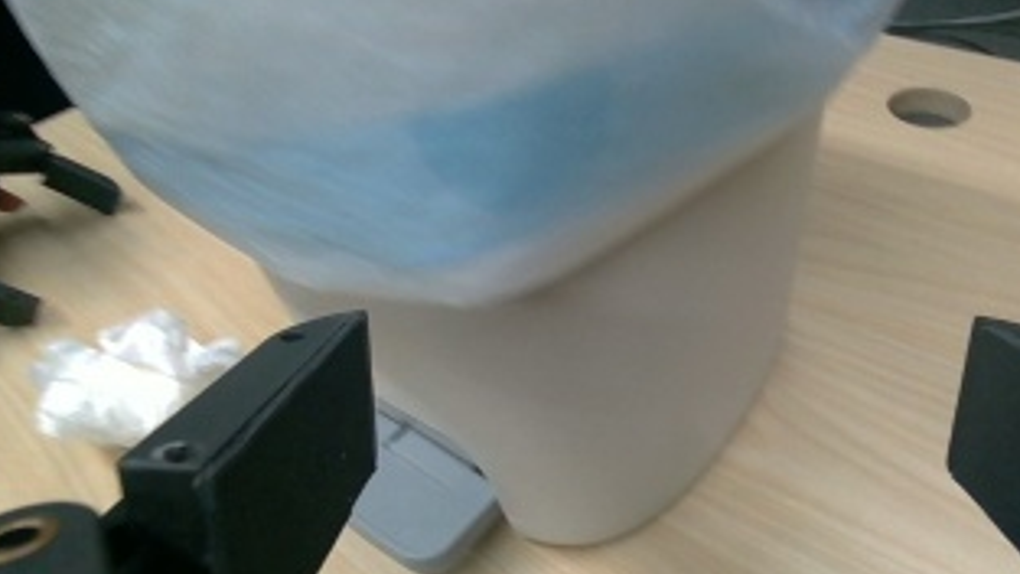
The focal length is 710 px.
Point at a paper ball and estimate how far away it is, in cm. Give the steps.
Pixel: (122, 370)
Opposite edges: (36, 411), (238, 348)
Apparent size = sqrt((238 - 36)^2 + (411 - 348)^2) = 212 px
Real size: about 8.6 cm
Depth = focal length * real size / apparent size = 710 * 8.6 / 212 = 28.8 cm
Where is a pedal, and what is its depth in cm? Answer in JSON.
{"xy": [412, 497], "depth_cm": 24.4}
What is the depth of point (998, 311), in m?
0.319
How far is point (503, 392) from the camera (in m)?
0.191
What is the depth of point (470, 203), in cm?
11.8
